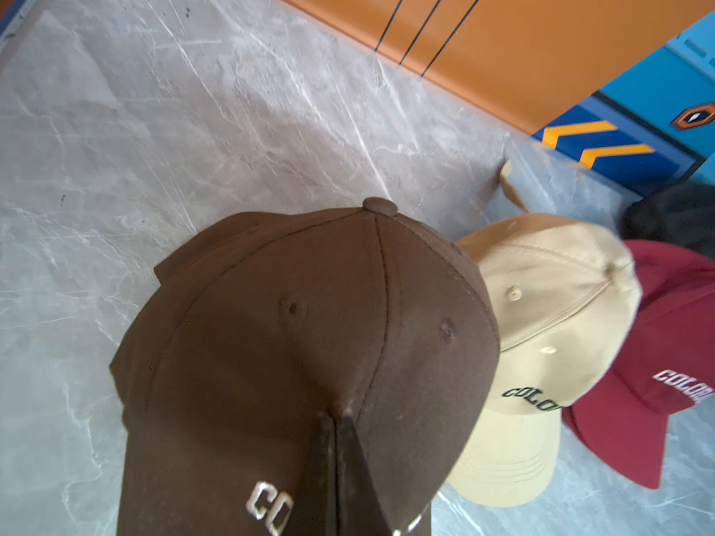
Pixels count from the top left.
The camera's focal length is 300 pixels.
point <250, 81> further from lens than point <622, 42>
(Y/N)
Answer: N
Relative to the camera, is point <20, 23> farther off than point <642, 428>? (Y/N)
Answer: N
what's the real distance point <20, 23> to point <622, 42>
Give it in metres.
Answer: approximately 0.595m
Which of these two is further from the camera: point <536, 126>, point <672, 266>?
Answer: point <536, 126>
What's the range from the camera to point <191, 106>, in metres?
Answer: approximately 0.272m
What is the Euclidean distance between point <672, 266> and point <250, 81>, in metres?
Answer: approximately 0.499m
